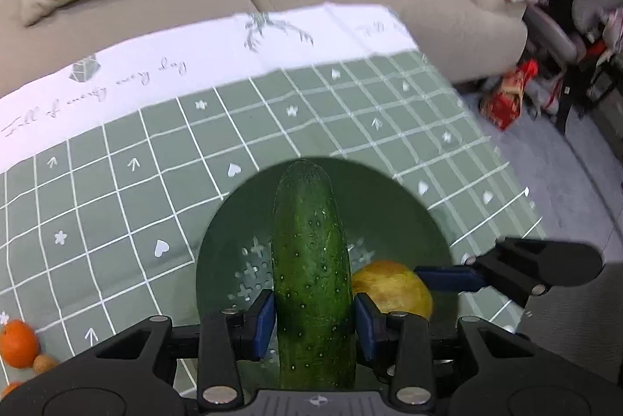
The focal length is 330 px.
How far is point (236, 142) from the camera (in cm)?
33.7
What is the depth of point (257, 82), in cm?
38.4
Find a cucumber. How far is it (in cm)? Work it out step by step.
Position in the image: (312, 261)
Endpoints: (273, 278), (351, 272)
Span in pixels = sqrt((351 - 273)^2 + (278 - 272)^2) = 78 px
Real span ≈ 3.5 cm
Distance from the camera = focal length * real span / span in pixels = 330 * 3.5 / 78 = 14.8 cm
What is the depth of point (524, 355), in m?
0.070
